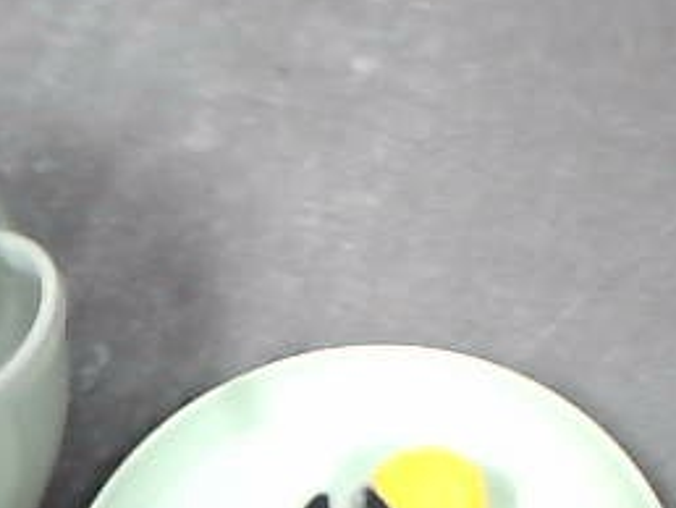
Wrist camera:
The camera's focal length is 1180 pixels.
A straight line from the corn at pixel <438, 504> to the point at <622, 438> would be 0.089 m long.
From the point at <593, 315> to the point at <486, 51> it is 0.168 m.
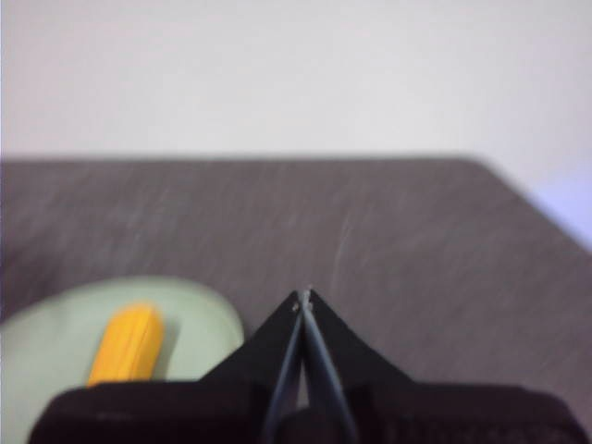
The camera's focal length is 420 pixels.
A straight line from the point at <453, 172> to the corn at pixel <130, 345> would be 0.605 m long.
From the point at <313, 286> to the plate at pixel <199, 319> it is 0.120 m.
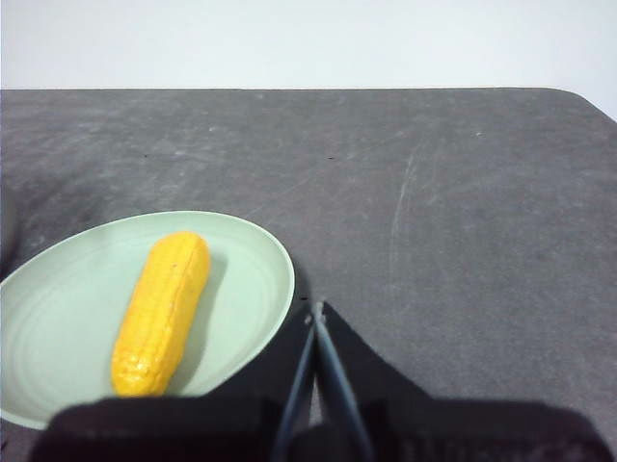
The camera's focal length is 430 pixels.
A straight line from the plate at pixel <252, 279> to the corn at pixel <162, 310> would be 0.083 m long.
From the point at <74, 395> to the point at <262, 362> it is 0.211 m.
